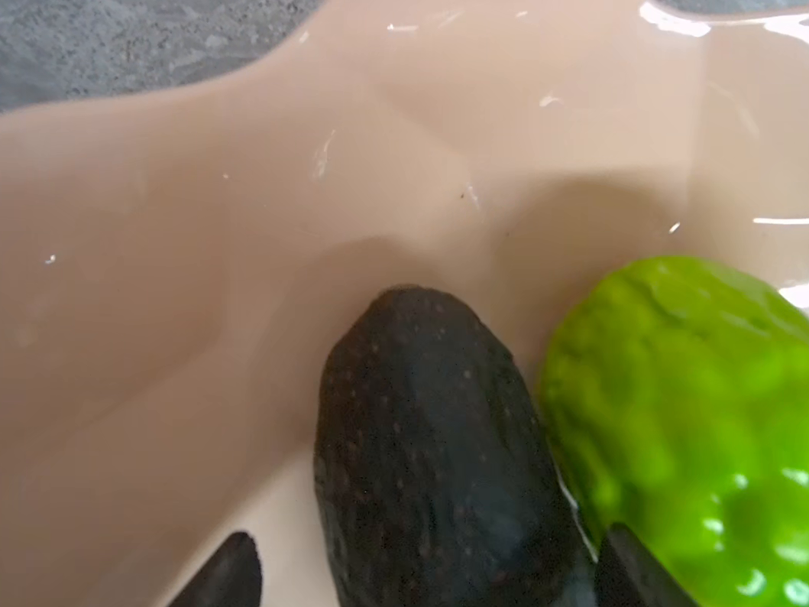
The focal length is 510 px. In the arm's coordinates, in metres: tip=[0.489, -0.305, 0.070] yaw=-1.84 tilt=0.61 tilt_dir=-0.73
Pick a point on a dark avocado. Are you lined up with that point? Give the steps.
Dark avocado: pixel (459, 559)
Spot straight below the gripper: (429, 551)
Offset right in the image ≈ 0.001 m
Offset up in the image ≈ 0.004 m
Image right, in the arm's axes = (cos(yaw), sin(yaw)) = (cos(-1.84), sin(-1.84)) = (-0.266, -0.964)
Image up, in the arm's axes = (-sin(yaw), cos(yaw)) = (0.964, -0.266)
Move = offset right * image right + offset up * image up = 0.001 * (-0.266, -0.964) + 0.004 * (0.964, -0.266) = (0.004, -0.002) m
Goal = tip + move = (0.489, -0.305) + (0.004, -0.002) = (0.493, -0.307) m
Distance to move = sqrt(0.004^2 + (-0.002)^2) = 0.004 m
Lined up (within 0.02 m)? 0.004 < 0.02, so yes
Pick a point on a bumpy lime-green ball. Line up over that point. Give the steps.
Bumpy lime-green ball: pixel (713, 423)
Spot straight below the gripper: (429, 551)
Offset right in the image ≈ 0.050 m
Offset up in the image ≈ 0.022 m
Image right, in the arm's axes = (cos(yaw), sin(yaw)) = (cos(-1.84), sin(-1.84)) = (-0.266, -0.964)
Image up, in the arm's axes = (-sin(yaw), cos(yaw)) = (0.964, -0.266)
Move = offset right * image right + offset up * image up = 0.050 * (-0.266, -0.964) + 0.022 * (0.964, -0.266) = (0.008, -0.054) m
Goal = tip + move = (0.489, -0.305) + (0.008, -0.054) = (0.497, -0.359) m
Distance to move = sqrt(0.008^2 + (-0.054)^2) = 0.055 m
Lined up before the move (within 0.02 m)? 0.055 >= 0.02, so no
